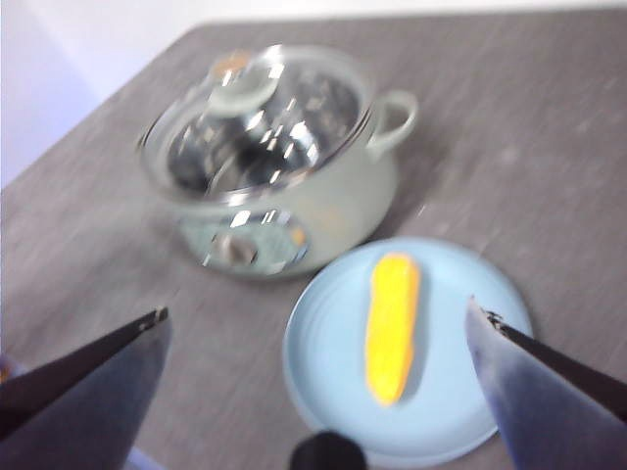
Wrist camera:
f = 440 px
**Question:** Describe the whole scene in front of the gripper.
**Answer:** A pale pot with a clear lid and a knob on its front sits on a dark grey surface. In front of it is a light blue plate holding a long yellow item. Parts of the gripper show at the lower left and right edges.

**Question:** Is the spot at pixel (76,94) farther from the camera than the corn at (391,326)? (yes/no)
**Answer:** yes

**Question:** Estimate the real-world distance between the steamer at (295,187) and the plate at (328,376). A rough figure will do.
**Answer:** about 16cm

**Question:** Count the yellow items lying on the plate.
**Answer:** There is one yellow item on the plate.

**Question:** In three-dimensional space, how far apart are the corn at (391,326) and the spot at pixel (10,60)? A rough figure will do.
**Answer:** about 139cm

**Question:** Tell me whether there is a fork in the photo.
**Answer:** No, there is no fork in the photo.

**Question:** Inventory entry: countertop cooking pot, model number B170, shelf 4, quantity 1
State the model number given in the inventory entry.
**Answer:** The model number is B170.

